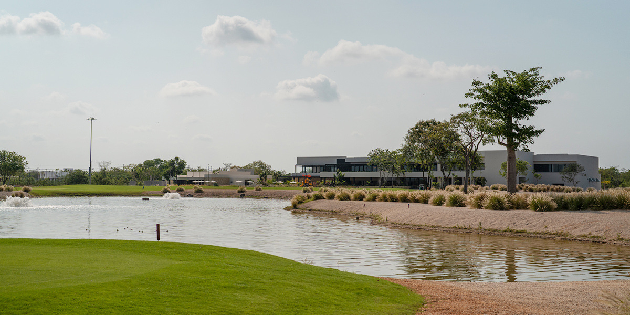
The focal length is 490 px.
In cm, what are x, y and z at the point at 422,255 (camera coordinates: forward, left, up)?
(1769, -384, -352)

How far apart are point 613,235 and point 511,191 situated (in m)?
12.5

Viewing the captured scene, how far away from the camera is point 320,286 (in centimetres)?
977

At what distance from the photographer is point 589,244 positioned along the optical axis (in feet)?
66.8

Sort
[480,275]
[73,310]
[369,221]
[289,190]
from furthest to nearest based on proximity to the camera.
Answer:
1. [289,190]
2. [369,221]
3. [480,275]
4. [73,310]

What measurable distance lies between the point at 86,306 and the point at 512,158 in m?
32.1

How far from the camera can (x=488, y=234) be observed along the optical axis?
960 inches

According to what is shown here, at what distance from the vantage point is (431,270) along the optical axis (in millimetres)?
14844

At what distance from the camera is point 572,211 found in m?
25.6

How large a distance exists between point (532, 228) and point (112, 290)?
69.4 feet

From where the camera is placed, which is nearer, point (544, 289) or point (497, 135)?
point (544, 289)

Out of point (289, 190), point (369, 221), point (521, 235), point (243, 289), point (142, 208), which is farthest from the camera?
point (289, 190)

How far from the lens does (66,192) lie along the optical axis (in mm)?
74688

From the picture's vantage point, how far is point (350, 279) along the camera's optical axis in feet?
35.6

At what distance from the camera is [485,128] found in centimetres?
3538

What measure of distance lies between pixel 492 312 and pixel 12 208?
48507mm

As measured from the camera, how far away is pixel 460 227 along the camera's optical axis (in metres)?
26.0

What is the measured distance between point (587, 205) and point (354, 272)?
17588 millimetres

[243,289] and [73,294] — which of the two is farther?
[243,289]

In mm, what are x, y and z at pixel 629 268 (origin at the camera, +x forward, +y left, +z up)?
(14945, -9500, -3357)

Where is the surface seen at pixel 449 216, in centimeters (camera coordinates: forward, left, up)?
(2802, -760, -332)

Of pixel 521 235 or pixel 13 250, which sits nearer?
pixel 13 250

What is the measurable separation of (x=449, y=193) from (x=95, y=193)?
196 feet
